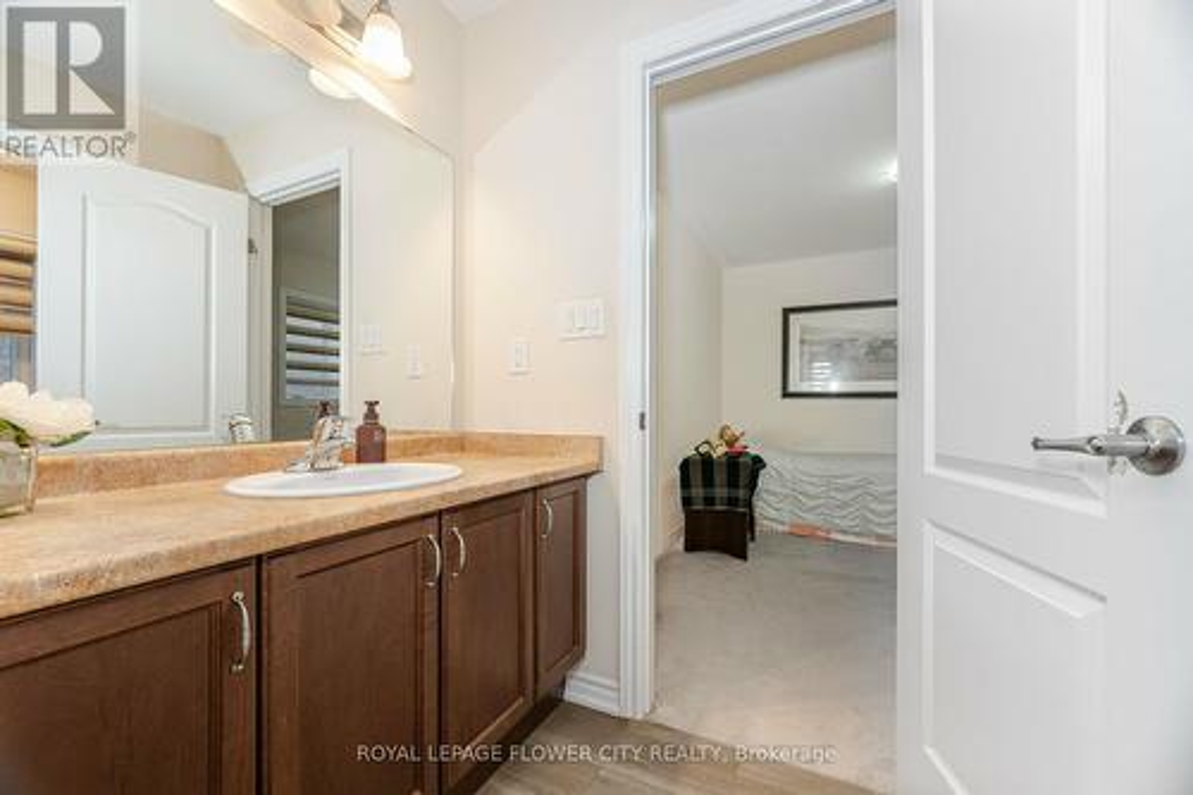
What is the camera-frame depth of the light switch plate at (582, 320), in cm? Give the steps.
Opposite edges: (558, 318), (606, 318)
Real size parallel to the image plane ≈ 16.3 cm
Size in the image = 606 − 558 = 48 px
Focal length ≈ 500 px
Depth = focal length × real size ÷ size in the image = 500 × 16.3 ÷ 48 = 169.8 cm
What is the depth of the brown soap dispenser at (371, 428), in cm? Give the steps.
Opposite edges: (371, 400), (371, 463)
Real size parallel to the image plane ≈ 18.8 cm
Size in the image = 463 − 400 = 63 px
Depth = focal length × real size ÷ size in the image = 500 × 18.8 ÷ 63 = 149.2 cm
